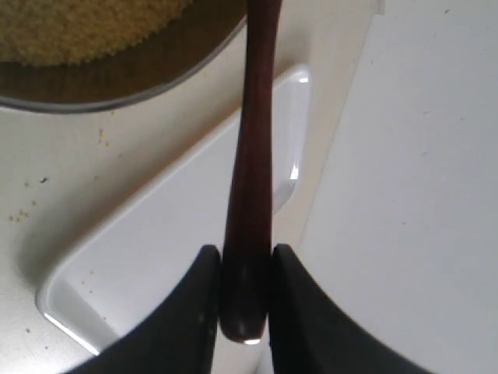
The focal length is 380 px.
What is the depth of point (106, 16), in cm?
11.4
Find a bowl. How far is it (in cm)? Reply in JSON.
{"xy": [142, 72], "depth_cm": 11.9}
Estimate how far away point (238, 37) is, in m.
0.24
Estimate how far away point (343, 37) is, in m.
0.36
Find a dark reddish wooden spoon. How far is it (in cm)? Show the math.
Pixel: (247, 234)
Edges: (233, 170), (271, 172)
Apparent size = sqrt((271 - 233)^2 + (172 - 170)^2) = 38 px
Real size ≈ 1.1 cm
Depth = focal length * real size / apparent size = 380 * 1.1 / 38 = 11.0 cm
